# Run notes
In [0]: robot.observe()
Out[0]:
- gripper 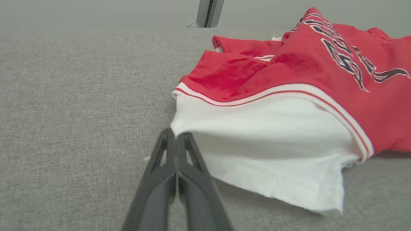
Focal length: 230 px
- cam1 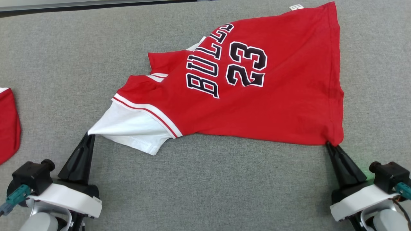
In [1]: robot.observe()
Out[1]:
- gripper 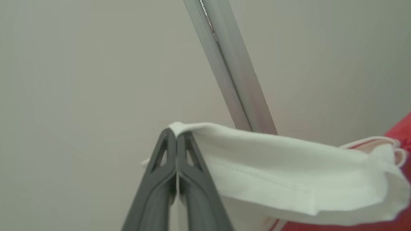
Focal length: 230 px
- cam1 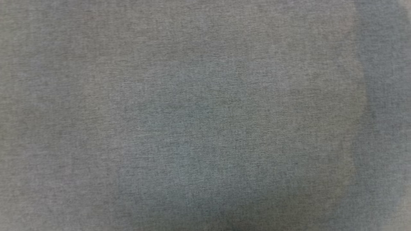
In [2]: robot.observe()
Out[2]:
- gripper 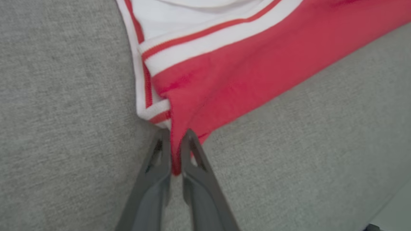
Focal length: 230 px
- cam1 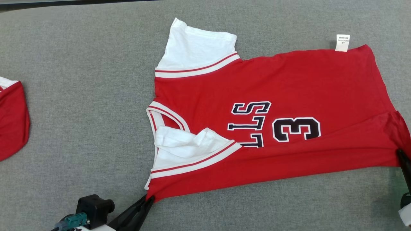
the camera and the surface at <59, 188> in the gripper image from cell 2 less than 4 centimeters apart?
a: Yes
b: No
b

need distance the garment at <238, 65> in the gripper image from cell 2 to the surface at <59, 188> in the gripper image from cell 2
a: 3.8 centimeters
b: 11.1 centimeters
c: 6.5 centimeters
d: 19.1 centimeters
b

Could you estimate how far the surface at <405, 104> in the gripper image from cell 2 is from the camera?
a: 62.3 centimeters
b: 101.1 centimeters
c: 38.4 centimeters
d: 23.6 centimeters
d

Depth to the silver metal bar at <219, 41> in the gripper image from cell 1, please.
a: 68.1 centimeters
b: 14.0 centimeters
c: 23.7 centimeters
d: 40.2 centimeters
d

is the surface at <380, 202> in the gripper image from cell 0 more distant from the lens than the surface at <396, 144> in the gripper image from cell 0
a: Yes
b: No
b

